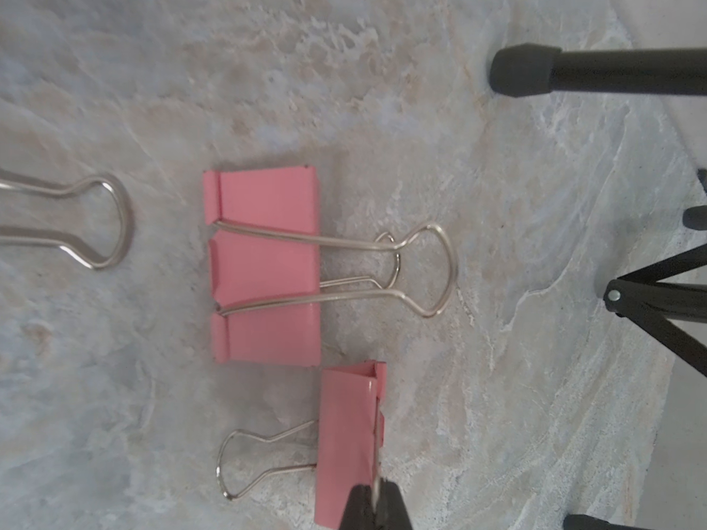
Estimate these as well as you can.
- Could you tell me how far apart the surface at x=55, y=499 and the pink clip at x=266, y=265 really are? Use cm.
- 7.8 cm
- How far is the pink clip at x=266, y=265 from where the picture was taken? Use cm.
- 10.3 cm
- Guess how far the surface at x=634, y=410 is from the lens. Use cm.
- 26.5 cm
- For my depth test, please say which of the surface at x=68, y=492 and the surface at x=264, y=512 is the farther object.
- the surface at x=264, y=512
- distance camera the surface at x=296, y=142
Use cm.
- 12.3 cm
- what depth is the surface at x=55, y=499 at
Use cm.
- 9.3 cm
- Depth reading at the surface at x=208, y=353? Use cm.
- 11.1 cm
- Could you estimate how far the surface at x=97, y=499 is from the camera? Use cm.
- 9.7 cm
